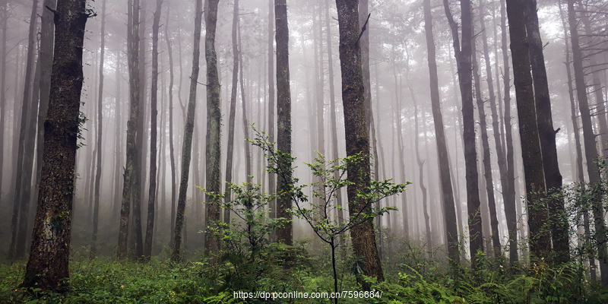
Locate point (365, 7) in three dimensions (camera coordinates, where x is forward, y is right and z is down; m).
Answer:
(14.48, 3.10, -7.34)

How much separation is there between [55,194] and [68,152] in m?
0.83

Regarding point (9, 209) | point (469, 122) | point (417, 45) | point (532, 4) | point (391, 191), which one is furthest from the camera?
point (417, 45)

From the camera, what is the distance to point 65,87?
5621 millimetres

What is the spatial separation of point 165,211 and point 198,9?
1574 centimetres

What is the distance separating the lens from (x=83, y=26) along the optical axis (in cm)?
610

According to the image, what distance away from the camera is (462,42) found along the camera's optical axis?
11516mm

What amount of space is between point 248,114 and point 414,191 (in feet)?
79.4

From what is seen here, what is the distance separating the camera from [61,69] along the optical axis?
5.66m

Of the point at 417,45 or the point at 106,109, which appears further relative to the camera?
the point at 106,109

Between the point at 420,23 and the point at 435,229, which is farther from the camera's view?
the point at 435,229

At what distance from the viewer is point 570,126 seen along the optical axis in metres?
28.5

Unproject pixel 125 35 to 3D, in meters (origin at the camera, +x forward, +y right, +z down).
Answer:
(23.67, -14.76, -9.66)

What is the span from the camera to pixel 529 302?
368cm

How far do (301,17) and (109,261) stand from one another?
2226 centimetres

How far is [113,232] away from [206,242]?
12.4 metres

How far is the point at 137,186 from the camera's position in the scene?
13023mm

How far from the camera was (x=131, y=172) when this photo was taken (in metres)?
11.4

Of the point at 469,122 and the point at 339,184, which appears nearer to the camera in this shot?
the point at 339,184

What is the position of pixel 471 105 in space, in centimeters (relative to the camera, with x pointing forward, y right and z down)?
(1095, 642, -179)

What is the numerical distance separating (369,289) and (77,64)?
23.4 feet

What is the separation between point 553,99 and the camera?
80.9 ft

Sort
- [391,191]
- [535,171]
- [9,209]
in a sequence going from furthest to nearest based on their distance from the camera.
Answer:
1. [9,209]
2. [535,171]
3. [391,191]
